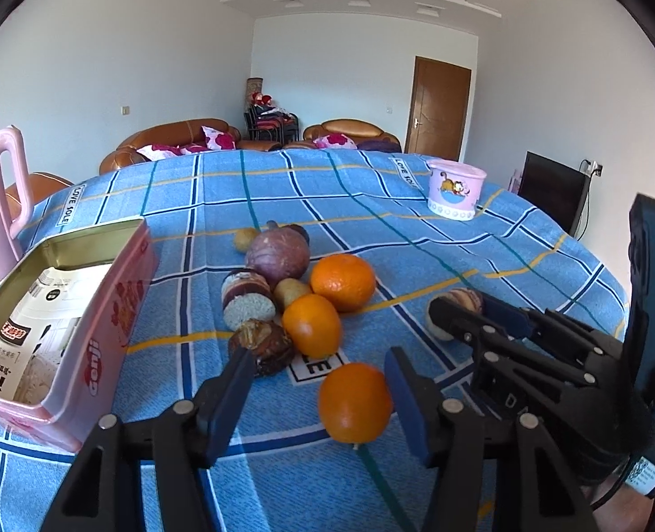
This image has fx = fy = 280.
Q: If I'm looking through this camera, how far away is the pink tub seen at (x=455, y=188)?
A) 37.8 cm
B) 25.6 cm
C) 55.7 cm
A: A
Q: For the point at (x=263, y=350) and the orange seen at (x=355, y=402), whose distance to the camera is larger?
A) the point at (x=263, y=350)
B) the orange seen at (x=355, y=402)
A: A
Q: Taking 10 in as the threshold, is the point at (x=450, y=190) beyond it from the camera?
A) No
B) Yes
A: B
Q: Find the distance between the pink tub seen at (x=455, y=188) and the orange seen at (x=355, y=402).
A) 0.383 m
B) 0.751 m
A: A
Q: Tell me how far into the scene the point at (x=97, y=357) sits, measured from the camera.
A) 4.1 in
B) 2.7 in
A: A
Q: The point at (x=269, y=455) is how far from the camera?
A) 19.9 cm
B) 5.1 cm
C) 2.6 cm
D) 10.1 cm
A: D
